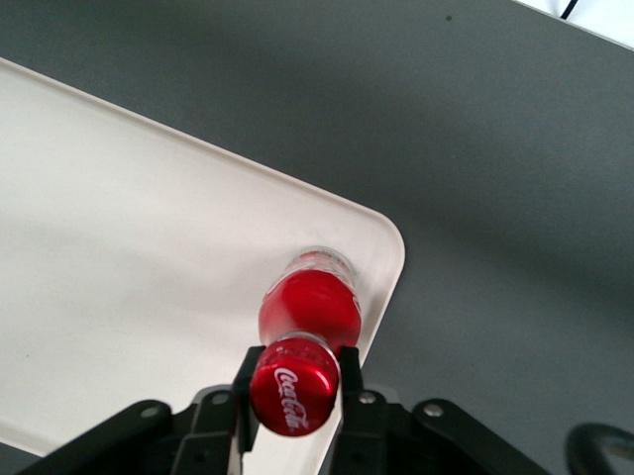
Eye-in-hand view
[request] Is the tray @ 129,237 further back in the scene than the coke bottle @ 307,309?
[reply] yes
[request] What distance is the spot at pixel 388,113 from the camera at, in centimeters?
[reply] approximately 29.6 cm
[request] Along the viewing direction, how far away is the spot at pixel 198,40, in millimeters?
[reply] approximately 288 mm
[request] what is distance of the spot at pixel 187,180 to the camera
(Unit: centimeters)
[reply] approximately 28.8 cm
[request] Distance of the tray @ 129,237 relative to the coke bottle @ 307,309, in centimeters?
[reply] approximately 19.5 cm
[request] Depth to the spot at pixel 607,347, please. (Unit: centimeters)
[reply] approximately 31.0 cm
